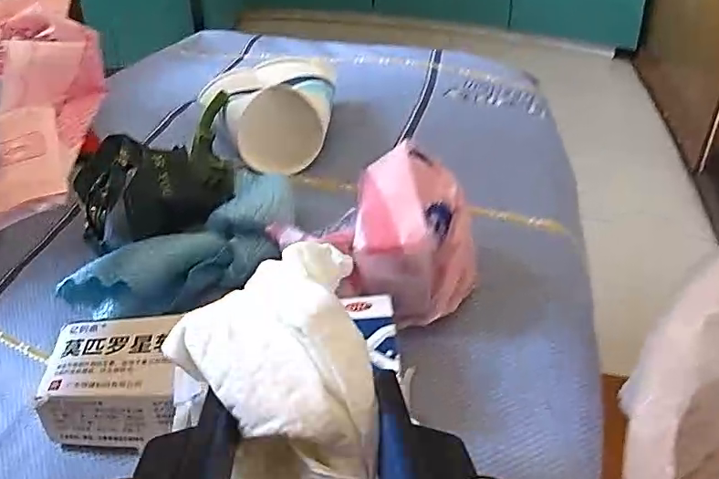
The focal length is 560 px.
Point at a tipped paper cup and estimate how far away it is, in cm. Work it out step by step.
Location: (279, 121)
Edges: (199, 113), (332, 117)
Apparent size = √((332 − 199)² + (117 − 113)²) = 133 px
Physical size ≈ 7.4 cm
Distance = focal length × physical size ÷ apparent size = 560 × 7.4 ÷ 133 = 31.2 cm
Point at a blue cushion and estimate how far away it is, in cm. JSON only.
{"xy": [479, 167], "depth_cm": 31.1}
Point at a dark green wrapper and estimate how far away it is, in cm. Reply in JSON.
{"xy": [142, 194], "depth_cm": 23.1}
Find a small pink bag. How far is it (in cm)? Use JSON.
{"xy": [411, 240], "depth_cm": 19.2}
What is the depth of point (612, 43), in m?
1.46
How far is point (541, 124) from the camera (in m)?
0.34
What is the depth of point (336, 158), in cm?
32.7
